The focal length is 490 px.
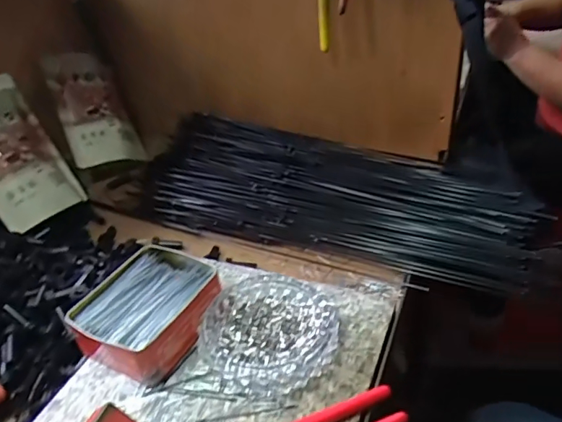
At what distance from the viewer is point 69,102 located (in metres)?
0.794

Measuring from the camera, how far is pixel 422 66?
0.855 m

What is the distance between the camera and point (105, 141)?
79.2 centimetres

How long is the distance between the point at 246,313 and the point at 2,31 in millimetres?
695

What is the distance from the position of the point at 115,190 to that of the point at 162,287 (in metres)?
0.319

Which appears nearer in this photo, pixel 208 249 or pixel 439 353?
pixel 208 249

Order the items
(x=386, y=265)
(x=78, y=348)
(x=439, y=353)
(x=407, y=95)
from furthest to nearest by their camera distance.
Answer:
(x=439, y=353) → (x=407, y=95) → (x=386, y=265) → (x=78, y=348)

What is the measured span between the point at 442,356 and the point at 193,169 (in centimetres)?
92.4

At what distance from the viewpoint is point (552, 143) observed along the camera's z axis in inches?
41.89

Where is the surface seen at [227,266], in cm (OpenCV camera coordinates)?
(-6.2, 6.4, 56.5)

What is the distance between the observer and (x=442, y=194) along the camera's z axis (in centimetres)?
63.7

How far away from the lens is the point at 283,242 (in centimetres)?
62.0

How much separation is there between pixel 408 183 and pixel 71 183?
1.602ft

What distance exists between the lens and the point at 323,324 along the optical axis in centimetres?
45.2

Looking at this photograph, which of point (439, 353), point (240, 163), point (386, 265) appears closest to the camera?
point (386, 265)

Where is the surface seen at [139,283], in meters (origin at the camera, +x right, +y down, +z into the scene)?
(-0.144, 0.074, 0.501)

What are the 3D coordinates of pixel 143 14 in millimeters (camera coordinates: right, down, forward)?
(-230, -329, 825)

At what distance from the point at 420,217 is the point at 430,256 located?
0.212 ft

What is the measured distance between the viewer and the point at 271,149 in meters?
0.763

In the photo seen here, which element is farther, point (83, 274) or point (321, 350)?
point (83, 274)

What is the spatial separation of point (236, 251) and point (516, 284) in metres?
0.326

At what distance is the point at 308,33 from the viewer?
2.373ft
